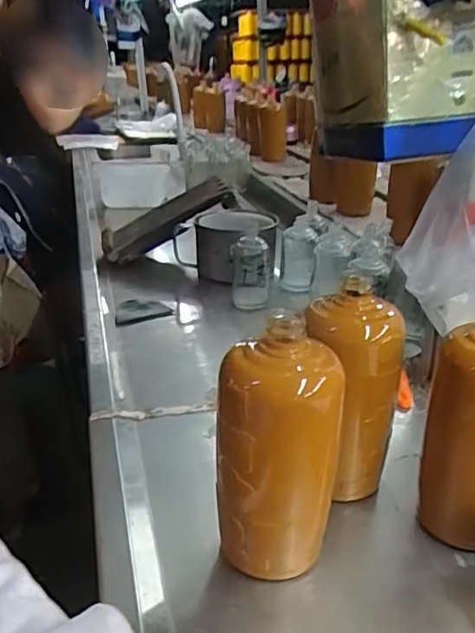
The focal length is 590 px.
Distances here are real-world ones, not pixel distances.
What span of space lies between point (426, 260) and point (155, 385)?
0.369 meters

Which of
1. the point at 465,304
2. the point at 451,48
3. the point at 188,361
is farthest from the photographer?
the point at 188,361

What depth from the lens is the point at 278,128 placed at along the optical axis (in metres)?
1.894

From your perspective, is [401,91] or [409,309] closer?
[401,91]

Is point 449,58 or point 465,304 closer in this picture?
point 449,58

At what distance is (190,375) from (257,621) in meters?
0.375

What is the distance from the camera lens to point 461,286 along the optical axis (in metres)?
0.460

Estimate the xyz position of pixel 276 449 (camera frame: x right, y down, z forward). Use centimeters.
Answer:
(2.5, 8.4, 36.7)

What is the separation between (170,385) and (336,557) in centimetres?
34.5

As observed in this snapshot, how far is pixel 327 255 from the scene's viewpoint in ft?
2.808

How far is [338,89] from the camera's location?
1.706ft

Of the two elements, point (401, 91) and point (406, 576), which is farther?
point (401, 91)

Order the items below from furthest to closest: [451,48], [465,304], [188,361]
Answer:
[188,361] > [465,304] > [451,48]

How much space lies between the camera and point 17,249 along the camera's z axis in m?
1.298

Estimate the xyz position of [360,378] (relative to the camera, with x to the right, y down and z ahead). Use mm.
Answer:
(93, 47, 438)

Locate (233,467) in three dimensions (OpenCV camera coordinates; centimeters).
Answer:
(-0.3, 9.8, 37.5)

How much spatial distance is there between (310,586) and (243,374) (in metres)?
0.165

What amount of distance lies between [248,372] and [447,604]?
0.738ft

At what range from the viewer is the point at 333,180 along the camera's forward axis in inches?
49.07

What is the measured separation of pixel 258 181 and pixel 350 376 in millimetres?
1272

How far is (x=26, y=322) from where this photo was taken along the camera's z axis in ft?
4.411

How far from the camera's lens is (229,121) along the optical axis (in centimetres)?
261.7

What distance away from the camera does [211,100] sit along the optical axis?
100.08 inches
